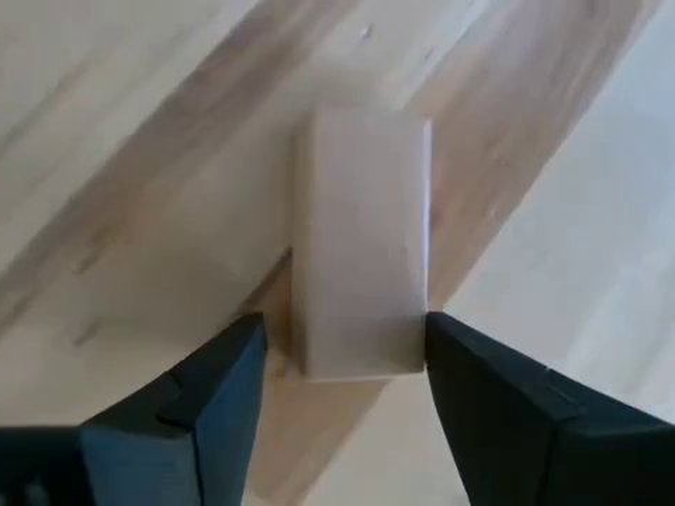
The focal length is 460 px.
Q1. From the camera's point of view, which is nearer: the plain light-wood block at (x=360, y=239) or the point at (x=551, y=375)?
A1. The point at (x=551, y=375).

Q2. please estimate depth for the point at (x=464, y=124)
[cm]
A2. 12.8 centimetres.

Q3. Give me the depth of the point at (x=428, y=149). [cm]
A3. 10.8 centimetres.

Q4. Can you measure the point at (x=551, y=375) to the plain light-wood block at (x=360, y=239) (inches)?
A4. 1.8 inches.

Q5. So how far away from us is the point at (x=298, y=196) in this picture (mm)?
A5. 108 millimetres.

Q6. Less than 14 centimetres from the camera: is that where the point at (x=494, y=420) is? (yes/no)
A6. Yes.

